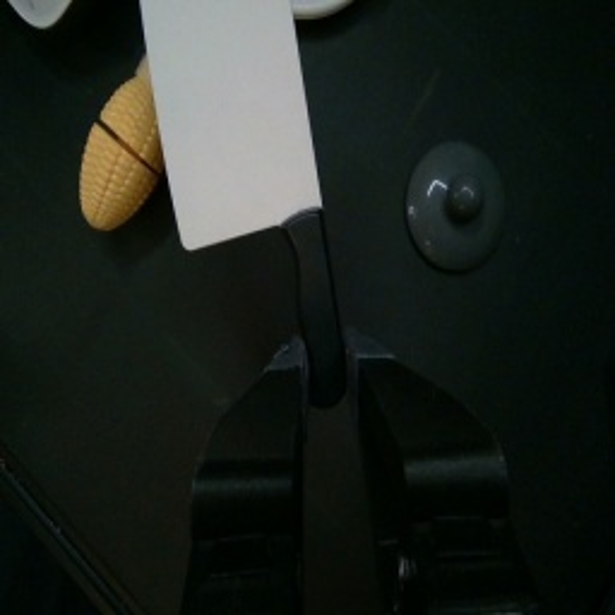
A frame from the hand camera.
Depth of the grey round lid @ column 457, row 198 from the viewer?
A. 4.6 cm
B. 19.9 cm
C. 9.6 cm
B
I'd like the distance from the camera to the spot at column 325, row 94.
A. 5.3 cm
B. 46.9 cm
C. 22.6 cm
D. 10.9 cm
C
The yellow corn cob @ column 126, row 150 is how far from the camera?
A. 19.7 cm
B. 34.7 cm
A
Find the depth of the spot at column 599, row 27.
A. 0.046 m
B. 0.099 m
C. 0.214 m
C
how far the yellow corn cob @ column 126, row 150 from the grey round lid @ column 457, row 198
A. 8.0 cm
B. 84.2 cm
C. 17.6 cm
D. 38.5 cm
C
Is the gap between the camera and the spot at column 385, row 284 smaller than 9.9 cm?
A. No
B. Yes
A
